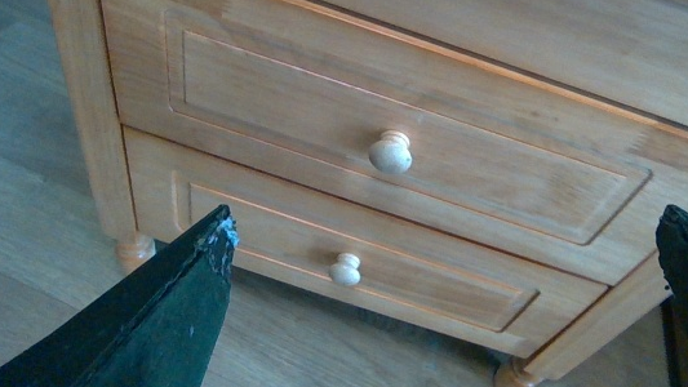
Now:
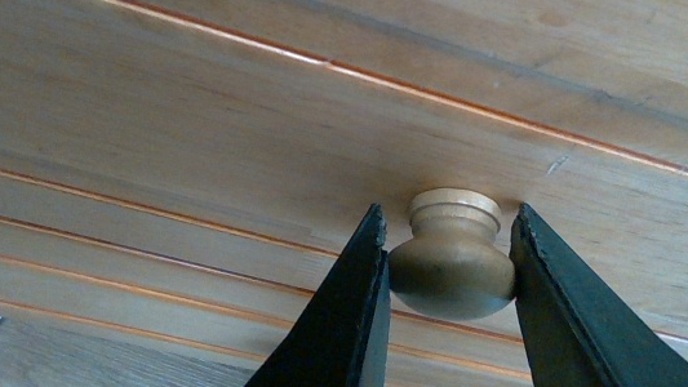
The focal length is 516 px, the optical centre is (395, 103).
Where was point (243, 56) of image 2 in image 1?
[333, 83]
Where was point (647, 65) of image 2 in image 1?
[429, 85]
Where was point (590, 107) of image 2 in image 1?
[420, 97]
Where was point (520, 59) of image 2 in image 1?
[400, 84]
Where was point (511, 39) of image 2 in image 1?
[396, 78]
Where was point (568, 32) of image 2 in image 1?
[408, 77]
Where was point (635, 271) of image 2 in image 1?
[462, 169]
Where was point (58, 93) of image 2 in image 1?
[279, 94]
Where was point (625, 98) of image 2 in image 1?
[428, 94]
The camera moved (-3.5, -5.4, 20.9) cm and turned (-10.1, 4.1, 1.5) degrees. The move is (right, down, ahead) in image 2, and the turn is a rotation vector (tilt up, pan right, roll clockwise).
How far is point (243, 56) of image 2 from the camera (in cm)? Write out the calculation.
Same point in image 1: (333, 83)
Lens distortion: small
With the camera's turn undone = (333, 83) rotated by (10.1, -4.1, -1.5) degrees = (291, -8)
Shift in y = -8 - 56 = -64 px
Pixels from centre = -8 - 103 = -111 px
Depth = (focal length · move down - pixels from centre · move ahead) / shift = (516 · (-5.4) - (-111) · 20.9) / (-64) = (-2786.4 - (-2319.9)) / (-64) = -466.5 / (-64) = 7.3 cm
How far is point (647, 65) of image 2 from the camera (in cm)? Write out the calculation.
Same point in image 1: (429, 85)
Lens distortion: small
With the camera's turn undone = (429, 85) rotated by (10.1, -4.1, -1.5) degrees = (391, -8)
Shift in x = 391 - 647 = -256 px
Pixels from centre = 391 - 395 = -4 px
Depth = (focal length · move right - pixels from centre · move ahead) / shift = (516 · (-3.5) - (-4) · 20.9) / (-256) = (-1806 - (-83.6)) / (-256) = -1722.4 / (-256) = 6.7 cm
